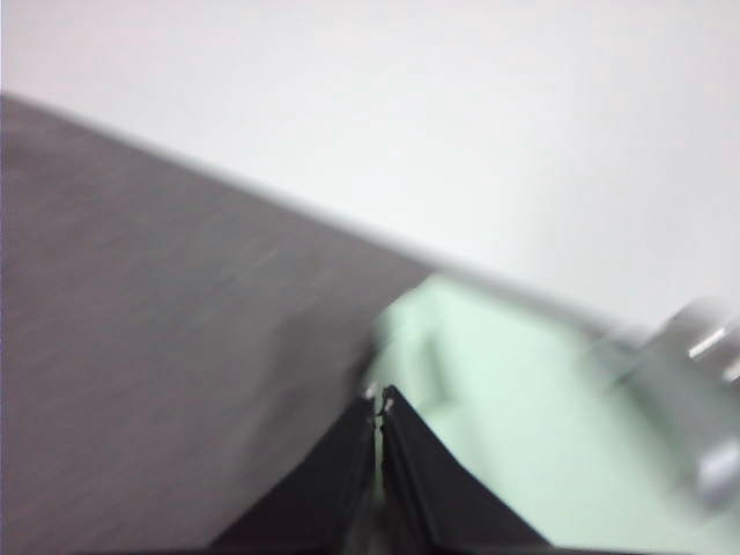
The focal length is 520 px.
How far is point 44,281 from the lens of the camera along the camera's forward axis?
0.37 meters

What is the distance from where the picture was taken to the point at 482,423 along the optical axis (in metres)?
0.29

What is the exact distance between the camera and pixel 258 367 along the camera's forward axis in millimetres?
390

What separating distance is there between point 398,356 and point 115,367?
0.18 metres

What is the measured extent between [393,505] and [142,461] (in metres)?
0.22

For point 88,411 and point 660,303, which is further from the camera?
point 660,303

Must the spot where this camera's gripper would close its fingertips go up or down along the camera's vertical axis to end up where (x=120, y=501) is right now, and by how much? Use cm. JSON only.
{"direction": "down", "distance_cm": 7.7}

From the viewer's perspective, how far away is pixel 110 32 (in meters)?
0.61

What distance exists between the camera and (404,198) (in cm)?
73.6

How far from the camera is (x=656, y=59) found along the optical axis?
68.8cm

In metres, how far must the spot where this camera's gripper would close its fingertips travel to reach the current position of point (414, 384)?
0.20

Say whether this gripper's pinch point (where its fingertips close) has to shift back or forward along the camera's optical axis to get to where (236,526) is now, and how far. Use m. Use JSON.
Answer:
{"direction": "back", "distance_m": 0.052}

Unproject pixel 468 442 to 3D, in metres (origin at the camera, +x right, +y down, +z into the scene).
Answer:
(0.046, 0.084, 0.269)

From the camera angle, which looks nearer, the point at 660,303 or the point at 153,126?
the point at 153,126

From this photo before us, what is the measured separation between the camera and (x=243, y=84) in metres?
0.65

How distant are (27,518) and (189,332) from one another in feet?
0.59

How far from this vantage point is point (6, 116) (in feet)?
1.95

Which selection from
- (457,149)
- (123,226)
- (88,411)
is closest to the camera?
(88,411)

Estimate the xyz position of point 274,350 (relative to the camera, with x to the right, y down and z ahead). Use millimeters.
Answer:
(-83, 58, 418)

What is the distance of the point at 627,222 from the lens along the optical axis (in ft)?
2.57

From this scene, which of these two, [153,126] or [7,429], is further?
[153,126]

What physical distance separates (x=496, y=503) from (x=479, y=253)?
0.72 meters

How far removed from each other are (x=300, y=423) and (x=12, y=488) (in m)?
0.17

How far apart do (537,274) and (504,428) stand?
54.7cm

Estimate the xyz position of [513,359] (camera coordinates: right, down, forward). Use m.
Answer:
(0.100, 0.060, 0.388)

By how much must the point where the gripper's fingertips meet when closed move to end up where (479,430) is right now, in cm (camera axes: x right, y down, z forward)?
(5.3, 5.2, 15.9)

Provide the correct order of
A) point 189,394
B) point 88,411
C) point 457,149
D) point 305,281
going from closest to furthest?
point 88,411 < point 189,394 < point 305,281 < point 457,149
